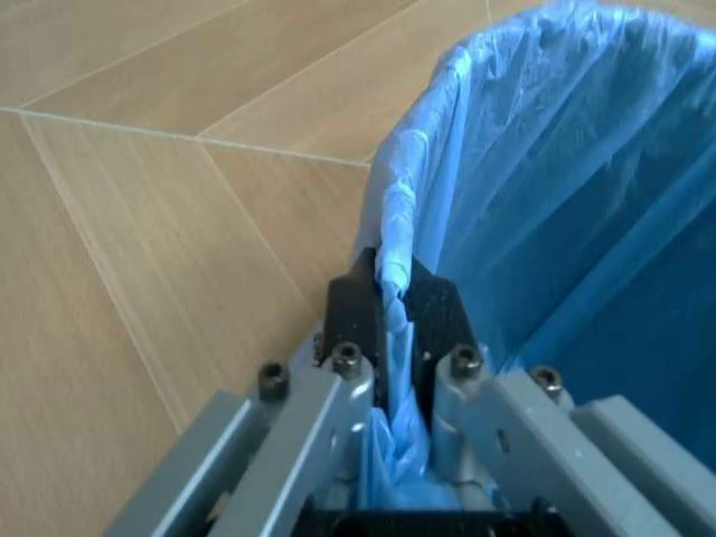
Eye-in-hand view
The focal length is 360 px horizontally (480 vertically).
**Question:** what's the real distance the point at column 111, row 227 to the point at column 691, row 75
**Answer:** 45.0 centimetres.

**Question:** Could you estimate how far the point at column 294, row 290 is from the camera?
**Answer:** 36.4 centimetres.

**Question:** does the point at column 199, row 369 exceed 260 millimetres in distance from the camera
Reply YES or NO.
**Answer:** YES.

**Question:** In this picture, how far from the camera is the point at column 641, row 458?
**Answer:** 6.6 centimetres.

